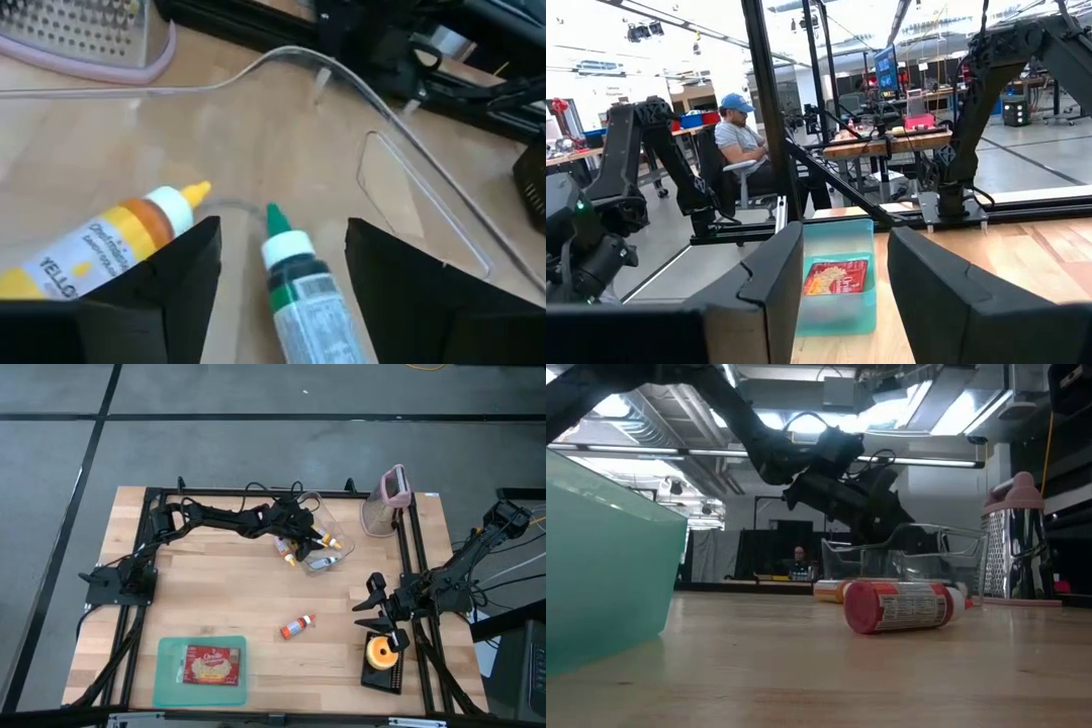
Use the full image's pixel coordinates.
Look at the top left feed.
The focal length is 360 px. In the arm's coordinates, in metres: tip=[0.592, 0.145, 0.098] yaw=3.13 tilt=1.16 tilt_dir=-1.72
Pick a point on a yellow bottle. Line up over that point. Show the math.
Yellow bottle: pixel (103, 248)
Where the gripper would land: (212, 340)
Error right in the image ~ -0.057 m
Error up in the image ~ 0.019 m
Image right, in the arm's axes = (cos(yaw), sin(yaw)) = (cos(3.13), sin(3.13)) = (-1.000, 0.012)
Image up, in the arm's axes = (-sin(yaw), cos(yaw)) = (-0.012, -1.000)
Move = error right * image right + error up * image up = -0.057 * (-1.000, 0.012) + 0.019 * (-0.012, -1.000) = (0.057, -0.020) m
Goal = tip + move = (0.592, 0.145) + (0.057, -0.020) = (0.649, 0.125) m
Length of the move = sqrt(0.057**2 + (-0.020)**2) = 0.060 m
Already lined up (within 0.02 m)? 0.060 >= 0.02, so no
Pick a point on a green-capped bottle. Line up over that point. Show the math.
Green-capped bottle: pixel (295, 287)
Where the gripper would land: (212, 340)
Error right in the image ~ 0.030 m
Error up in the image ~ 0.013 m
Image right, in the arm's axes = (cos(yaw), sin(yaw)) = (cos(3.13), sin(3.13)) = (-1.000, 0.012)
Image up, in the arm's axes = (-sin(yaw), cos(yaw)) = (-0.012, -1.000)
Move = error right * image right + error up * image up = 0.030 * (-1.000, 0.012) + 0.013 * (-0.012, -1.000) = (-0.030, -0.013) m
Goal = tip + move = (0.592, 0.145) + (-0.030, -0.013) = (0.562, 0.132) m
Length of the move = sqrt((-0.030)**2 + (-0.013)**2) = 0.033 m
Already lined up (within 0.02 m)? 0.033 >= 0.02, so no
